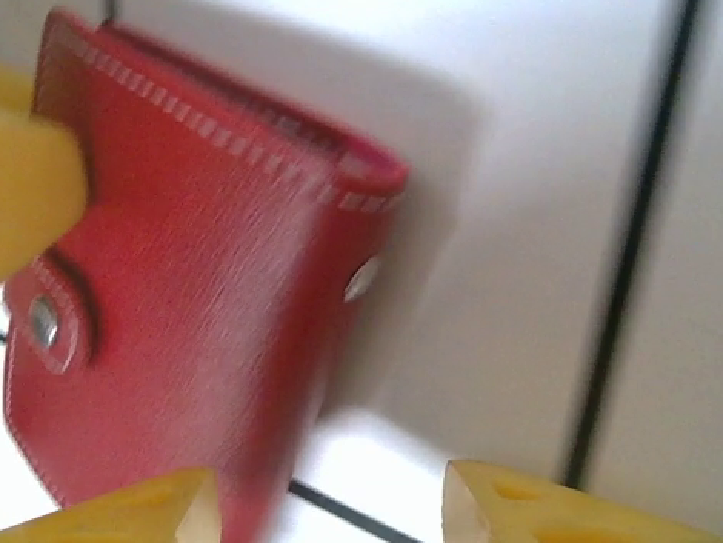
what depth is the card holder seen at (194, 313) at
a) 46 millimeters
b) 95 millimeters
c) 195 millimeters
b
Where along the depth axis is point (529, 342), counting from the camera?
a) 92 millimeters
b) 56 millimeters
a
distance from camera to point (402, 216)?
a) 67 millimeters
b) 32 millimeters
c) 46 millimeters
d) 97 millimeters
d
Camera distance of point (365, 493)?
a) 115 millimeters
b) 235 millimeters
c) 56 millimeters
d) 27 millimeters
a
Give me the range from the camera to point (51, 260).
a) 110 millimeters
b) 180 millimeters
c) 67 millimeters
a
